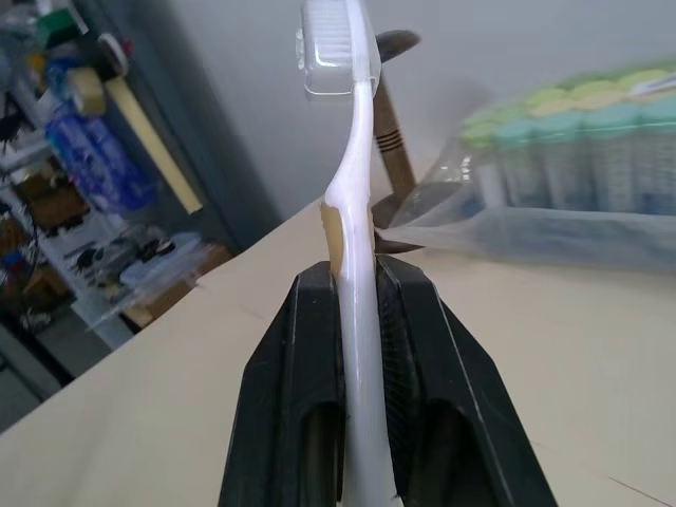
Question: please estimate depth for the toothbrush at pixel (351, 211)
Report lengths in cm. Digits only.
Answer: 8.8

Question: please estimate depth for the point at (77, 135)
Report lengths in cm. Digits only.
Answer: 105.4

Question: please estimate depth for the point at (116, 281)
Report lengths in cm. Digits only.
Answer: 118.8

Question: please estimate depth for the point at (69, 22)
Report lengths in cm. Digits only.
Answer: 86.3

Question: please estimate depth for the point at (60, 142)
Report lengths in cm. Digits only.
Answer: 111.5

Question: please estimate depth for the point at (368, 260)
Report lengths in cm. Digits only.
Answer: 8.3

